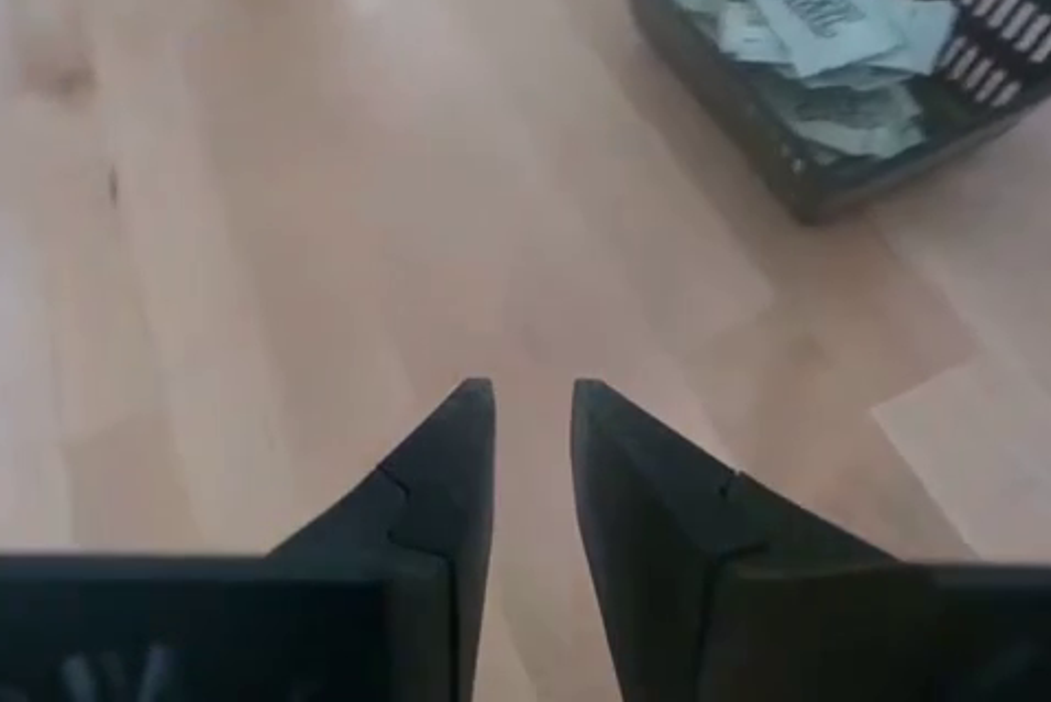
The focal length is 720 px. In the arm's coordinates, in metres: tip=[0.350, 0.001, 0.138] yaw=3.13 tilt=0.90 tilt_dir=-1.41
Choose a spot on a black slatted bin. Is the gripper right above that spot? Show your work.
Black slatted bin: pixel (1034, 40)
Going straight down, the gripper lands at: (588, 582)
Gap right in the picture ≈ 0.174 m
Gap up in the picture ≈ 0.170 m
Picture right, in the arm's axes = (cos(yaw), sin(yaw)) = (cos(3.13), sin(3.13)) = (-1.000, 0.012)
Picture up, in the arm's axes = (-sin(yaw), cos(yaw)) = (-0.012, -1.000)
Move = gap right × picture right + gap up × picture up = 0.174 × (-1.000, 0.012) + 0.170 × (-0.012, -1.000) = (-0.176, -0.168) m
Goal = tip + move = (0.350, 0.001) + (-0.176, -0.168) = (0.174, -0.167) m
Length of the move = √((-0.176)² + (-0.168)²) = 0.243 m
Lined up (within 0.02 m)? 0.243 ≥ 0.02, so no
